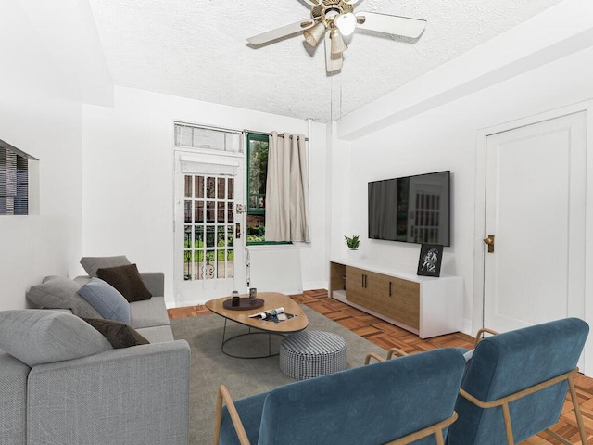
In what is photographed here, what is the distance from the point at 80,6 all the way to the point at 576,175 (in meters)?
3.81

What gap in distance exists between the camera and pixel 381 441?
0.95 m

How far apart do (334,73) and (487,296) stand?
279cm

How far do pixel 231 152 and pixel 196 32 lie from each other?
200 centimetres

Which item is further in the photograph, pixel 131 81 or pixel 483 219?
pixel 131 81

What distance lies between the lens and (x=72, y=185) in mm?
3395

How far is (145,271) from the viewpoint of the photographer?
4203mm

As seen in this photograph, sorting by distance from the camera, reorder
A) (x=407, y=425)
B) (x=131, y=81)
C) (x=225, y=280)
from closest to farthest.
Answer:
(x=407, y=425) → (x=131, y=81) → (x=225, y=280)

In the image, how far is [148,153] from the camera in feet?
13.7

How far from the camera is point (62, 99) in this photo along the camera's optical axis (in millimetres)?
2965

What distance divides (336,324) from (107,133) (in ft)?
11.7

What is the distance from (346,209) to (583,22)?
11.8 feet

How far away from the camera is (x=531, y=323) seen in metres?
2.85

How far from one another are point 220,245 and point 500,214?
343 cm

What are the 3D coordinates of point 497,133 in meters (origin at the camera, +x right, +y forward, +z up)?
(1.92, 3.12, 0.85)

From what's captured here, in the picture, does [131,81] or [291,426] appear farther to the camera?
[131,81]

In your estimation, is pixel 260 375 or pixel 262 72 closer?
pixel 260 375

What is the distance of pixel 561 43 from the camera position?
7.89 ft

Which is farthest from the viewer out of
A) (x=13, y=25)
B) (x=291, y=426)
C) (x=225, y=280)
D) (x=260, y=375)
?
(x=225, y=280)

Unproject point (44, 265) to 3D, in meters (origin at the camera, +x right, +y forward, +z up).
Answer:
(-1.92, 2.48, -0.33)

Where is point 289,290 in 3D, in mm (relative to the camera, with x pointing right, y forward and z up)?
(-108, 5051, -1054)

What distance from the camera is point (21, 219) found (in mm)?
2047

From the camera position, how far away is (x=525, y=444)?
175 cm
